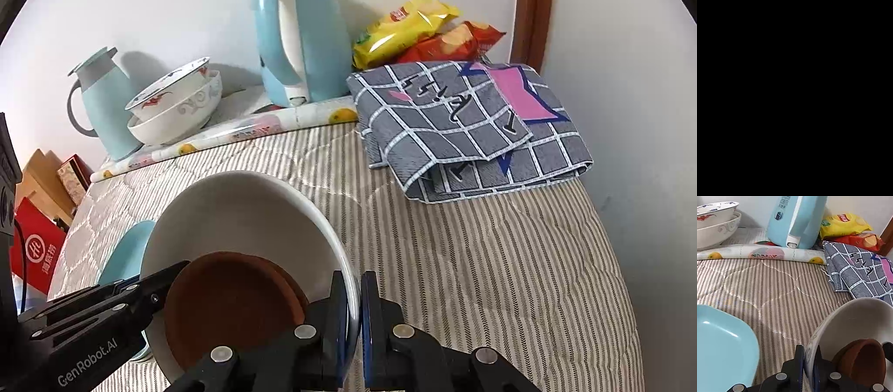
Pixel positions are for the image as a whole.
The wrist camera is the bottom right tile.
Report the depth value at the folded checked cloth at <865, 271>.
33.0 centimeters, roughly.
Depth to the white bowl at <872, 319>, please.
Roughly 13.1 centimeters.
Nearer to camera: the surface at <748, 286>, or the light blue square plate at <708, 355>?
The light blue square plate at <708, 355>, I think.
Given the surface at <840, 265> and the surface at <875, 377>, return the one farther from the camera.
The surface at <840, 265> is farther.
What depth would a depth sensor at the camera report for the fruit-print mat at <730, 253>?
28.4 centimeters or so.
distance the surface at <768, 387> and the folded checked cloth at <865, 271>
About 35.4 centimeters.
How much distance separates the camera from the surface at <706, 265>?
It's roughly 27.1 centimeters from the lens.
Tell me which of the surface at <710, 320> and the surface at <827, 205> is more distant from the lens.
The surface at <827, 205>, I'd say.
